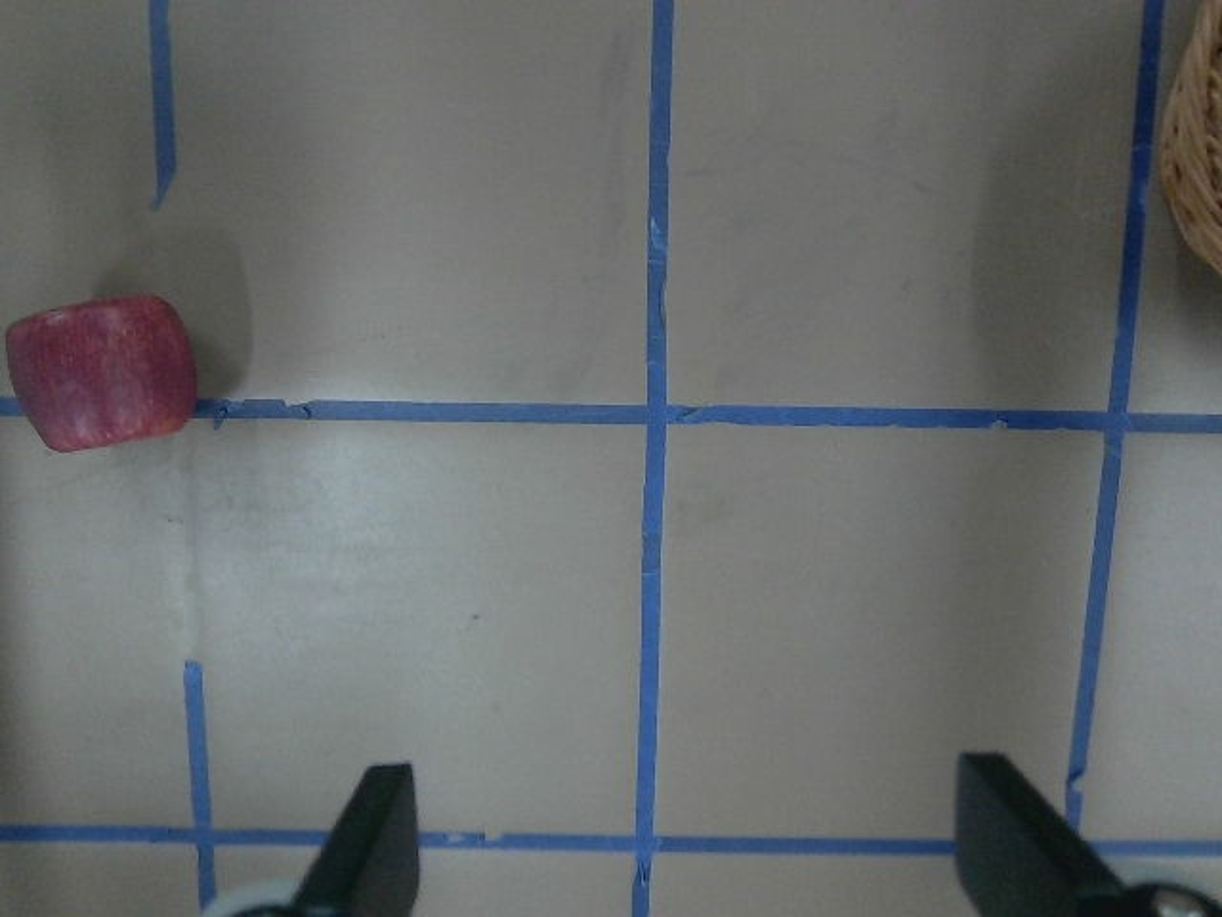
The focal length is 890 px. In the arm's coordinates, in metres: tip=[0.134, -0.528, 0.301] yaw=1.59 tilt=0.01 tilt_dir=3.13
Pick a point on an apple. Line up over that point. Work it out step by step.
Apple: at (104, 367)
Spot straight below the gripper: (639, 512)
Gap right in the picture: about -0.234 m
Gap up in the picture: about 0.081 m
Picture right, in the arm's axes = (cos(yaw), sin(yaw)) = (cos(1.59), sin(1.59)) = (-0.019, 1.000)
Picture up, in the arm's axes = (-sin(yaw), cos(yaw)) = (-1.000, -0.019)
Move = gap right * picture right + gap up * picture up = -0.234 * (-0.019, 1.000) + 0.081 * (-1.000, -0.019) = (-0.077, -0.236) m
Target = tip + move = (0.134, -0.528) + (-0.077, -0.236) = (0.057, -0.764) m
Length of the move = sqrt((-0.077)^2 + (-0.236)^2) = 0.248 m
Lined up before the move (within 0.02 m)? 0.248 >= 0.02, so no
